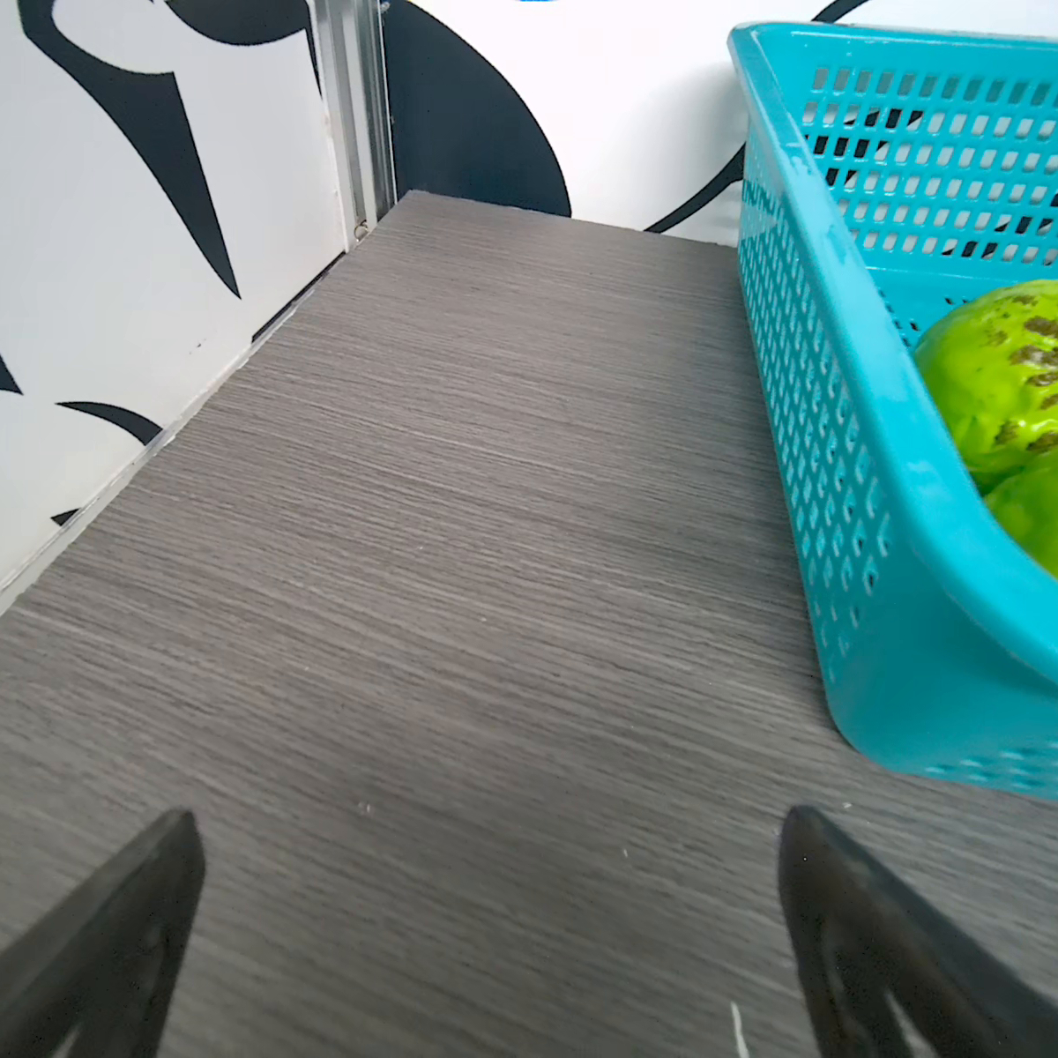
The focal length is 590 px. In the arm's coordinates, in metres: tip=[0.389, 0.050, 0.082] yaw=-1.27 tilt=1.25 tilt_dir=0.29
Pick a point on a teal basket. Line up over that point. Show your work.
Teal basket: pixel (952, 167)
Going straight down, the gripper lands at: (468, 941)
Error right in the picture ~ 0.246 m
Error up in the picture ~ 0.303 m
Picture right, in the arm's axes = (cos(yaw), sin(yaw)) = (cos(-1.27), sin(-1.27)) = (0.296, -0.955)
Picture up, in the arm's axes = (-sin(yaw), cos(yaw)) = (0.955, 0.296)
Move = error right * picture right + error up * picture up = 0.246 * (0.296, -0.955) + 0.303 * (0.955, 0.296) = (0.362, -0.145) m
Target = tip + move = (0.389, 0.050) + (0.362, -0.145) = (0.751, -0.095) m
Length of the move = sqrt(0.362**2 + (-0.145)**2) = 0.390 m
Already lined up (within 0.02 m)? 0.390 >= 0.02, so no
